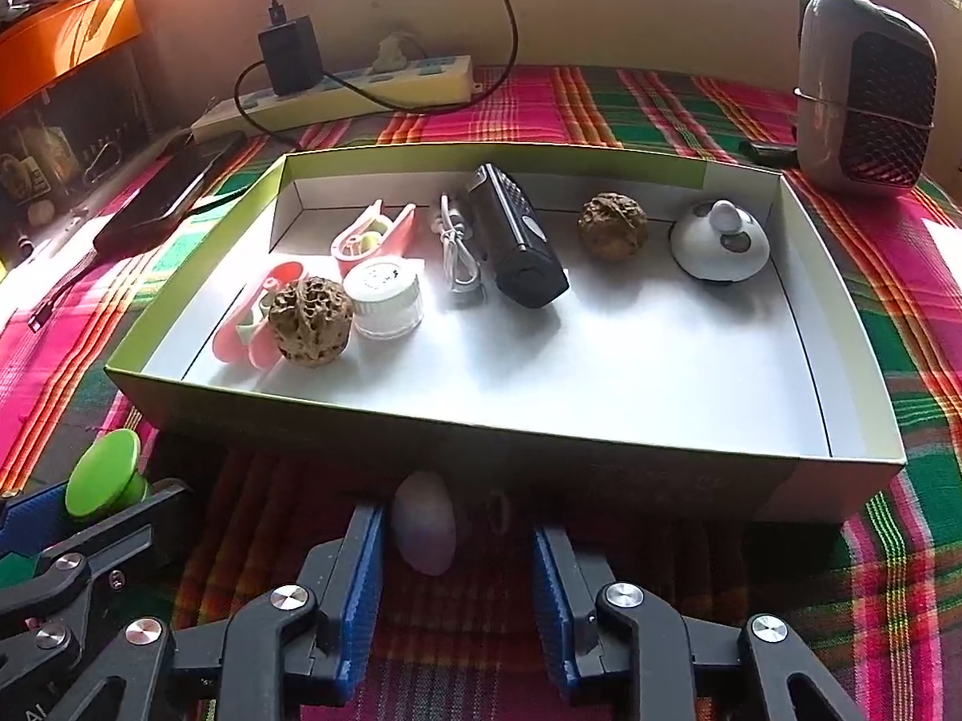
In the picture, would the walnut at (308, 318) be moved right or left to get to the cardboard box at (663, 390)?
Answer:
Right
To end up at the walnut, should the black remote-like box at (508, 239) be nudged left or right?
Answer:
Left
From what you can see on screen, is the black remote-like box at (508, 239) up or down from the cardboard box at (663, 390)?
Answer:
Up
